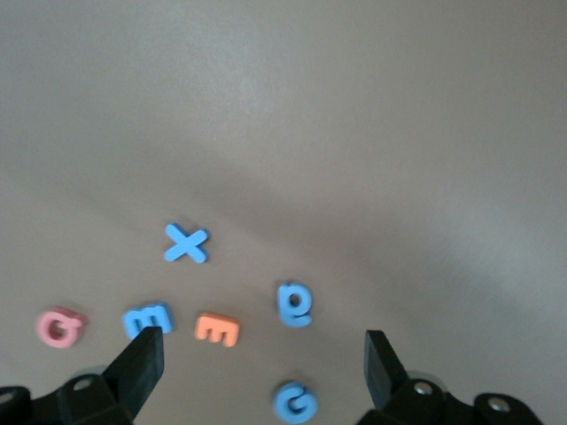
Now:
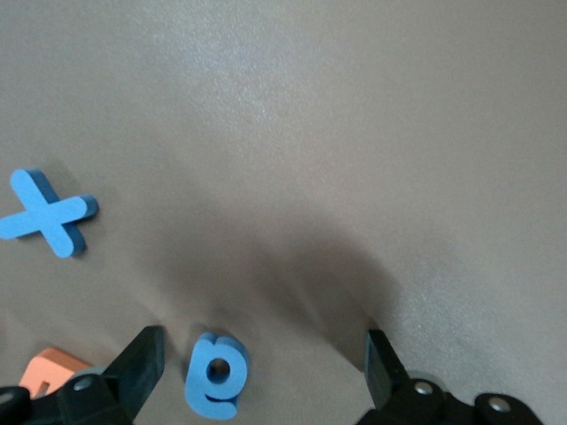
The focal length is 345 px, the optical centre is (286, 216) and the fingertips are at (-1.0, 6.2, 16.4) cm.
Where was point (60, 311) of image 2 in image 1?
[205, 291]
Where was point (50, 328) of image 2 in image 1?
[202, 301]
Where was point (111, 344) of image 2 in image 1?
[234, 304]
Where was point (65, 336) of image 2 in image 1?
[211, 303]
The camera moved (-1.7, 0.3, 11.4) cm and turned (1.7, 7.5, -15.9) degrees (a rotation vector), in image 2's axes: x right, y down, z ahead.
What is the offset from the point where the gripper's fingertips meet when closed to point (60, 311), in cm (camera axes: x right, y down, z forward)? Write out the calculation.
Match in image 1: (205, 291)
Lens distortion: small
With the camera's turn undone = (205, 291) rotated by (-1.7, -7.5, 15.9) degrees = (135, 272)
Disparity in x = 135 - 60 = 75 px
Pixels from centre = 135 - 286 = -151 px
Depth = (focal length · move right - pixels from centre · move ahead) / disparity = (345 · (-1.7) - (-151) · 11.4) / 75 = (-586.5 - (-1721.4)) / 75 = 1134.9 / 75 = 15.1 cm
Right of the camera = (x - centre x) · depth / focal length = (60 - 286) · 15.1 / 345 = -9.9 cm
Down from the camera = (y - centre y) · depth / focal length = (311 - 216) · 15.1 / 345 = 4.2 cm
Offset = (right, down, depth) - fingertips = (-9.9, 4.2, 15.1) - (-1.0, 6.2, 16.4) = (-8.9, -2.0, -1.3) cm
If I closed now, would that point be between the fingertips? no
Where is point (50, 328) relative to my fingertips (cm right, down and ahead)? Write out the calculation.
Match in image 1: (202, 301)
Lens distortion: small
With the camera's turn undone = (202, 301) rotated by (-1.7, -7.5, 15.9) degrees = (129, 282)
Disparity in x = 129 - 50 = 79 px
Pixels from centre = 129 - 286 = -157 px
Depth = (focal length · move right - pixels from centre · move ahead) / disparity = (345 · (-1.7) - (-157) · 11.4) / 79 = (-586.5 - (-1789.8)) / 79 = 1203.3 / 79 = 15.2 cm
Right of the camera = (x - centre x) · depth / focal length = (50 - 286) · 15.2 / 345 = -10.4 cm
Down from the camera = (y - centre y) · depth / focal length = (328 - 216) · 15.2 / 345 = 4.9 cm
Offset = (right, down, depth) - fingertips = (-10.4, 4.9, 15.2) - (-1.0, 6.2, 16.4) = (-9.4, -1.3, -1.2) cm
If I closed now, would that point be between the fingertips? no
